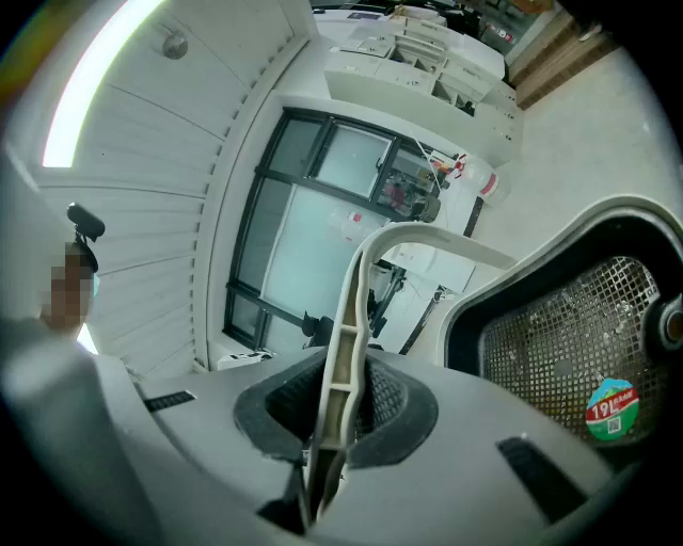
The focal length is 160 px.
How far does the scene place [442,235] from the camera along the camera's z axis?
12.1 centimetres

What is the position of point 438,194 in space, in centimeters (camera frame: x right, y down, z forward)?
(109.1, -84.2, 155.9)

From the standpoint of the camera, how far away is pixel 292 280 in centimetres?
203.0

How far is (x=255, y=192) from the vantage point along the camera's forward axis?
6.170ft

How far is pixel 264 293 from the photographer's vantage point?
2.133m

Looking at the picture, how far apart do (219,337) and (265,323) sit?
3.108ft

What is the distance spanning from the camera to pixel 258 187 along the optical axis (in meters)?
1.879

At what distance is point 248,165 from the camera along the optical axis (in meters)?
1.618

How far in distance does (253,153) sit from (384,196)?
169.6 cm

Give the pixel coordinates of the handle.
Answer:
(358, 310)

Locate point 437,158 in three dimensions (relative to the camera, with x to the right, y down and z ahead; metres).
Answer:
(0.971, -1.126, 1.298)

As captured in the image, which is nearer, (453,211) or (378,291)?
(453,211)

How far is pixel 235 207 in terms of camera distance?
68.77 inches

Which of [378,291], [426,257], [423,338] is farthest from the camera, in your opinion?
[378,291]

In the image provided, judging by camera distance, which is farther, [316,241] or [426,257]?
[316,241]

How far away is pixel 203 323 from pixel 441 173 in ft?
12.318

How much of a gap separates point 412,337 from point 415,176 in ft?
6.099

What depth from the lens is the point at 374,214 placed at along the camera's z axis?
1.716 metres
